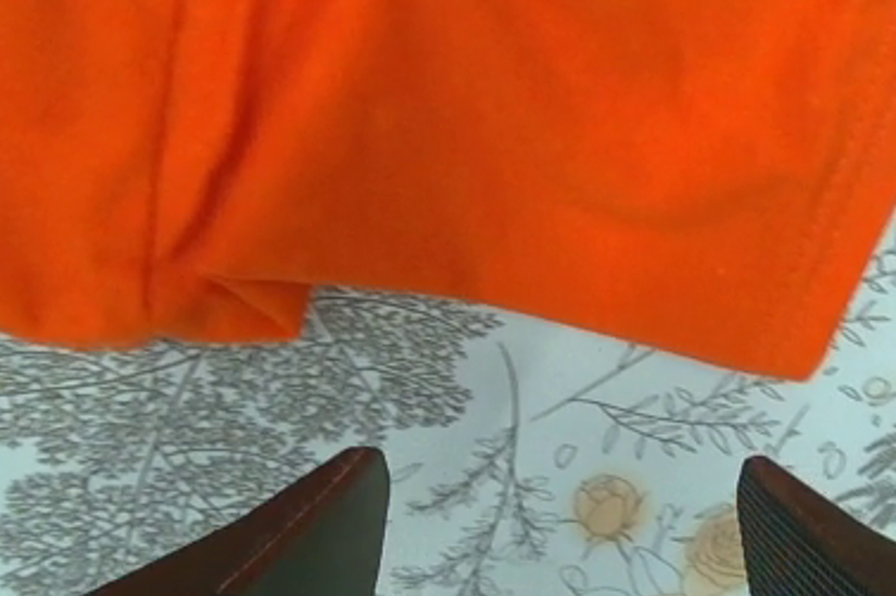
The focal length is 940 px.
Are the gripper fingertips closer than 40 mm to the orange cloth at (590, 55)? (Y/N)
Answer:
N.
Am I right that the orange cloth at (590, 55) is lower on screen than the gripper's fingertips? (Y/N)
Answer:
N.
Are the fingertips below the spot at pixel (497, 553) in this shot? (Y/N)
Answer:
N.
